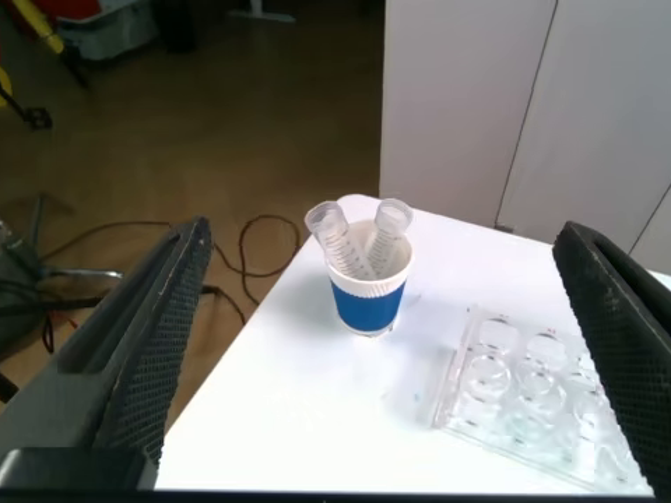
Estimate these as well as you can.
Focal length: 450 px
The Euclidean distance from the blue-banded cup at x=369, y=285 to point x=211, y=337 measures 111 centimetres.
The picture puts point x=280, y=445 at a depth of 37 centimetres.
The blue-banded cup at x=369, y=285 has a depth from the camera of 37 centimetres.
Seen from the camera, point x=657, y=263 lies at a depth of 125 centimetres.
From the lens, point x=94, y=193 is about 191 centimetres away.
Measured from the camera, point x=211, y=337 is 137 centimetres away.
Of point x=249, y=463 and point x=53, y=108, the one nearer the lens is point x=249, y=463.
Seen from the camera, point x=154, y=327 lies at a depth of 9 centimetres.
